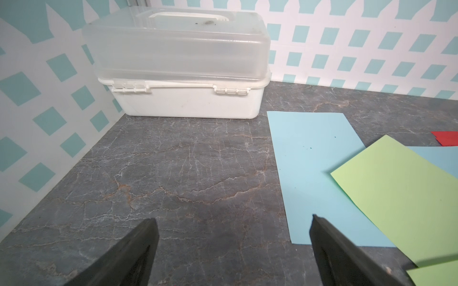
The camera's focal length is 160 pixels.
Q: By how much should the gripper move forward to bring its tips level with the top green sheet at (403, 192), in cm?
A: Estimated 8.9 centimeters.
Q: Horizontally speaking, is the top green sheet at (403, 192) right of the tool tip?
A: yes
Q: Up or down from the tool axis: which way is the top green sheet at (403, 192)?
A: It's down.
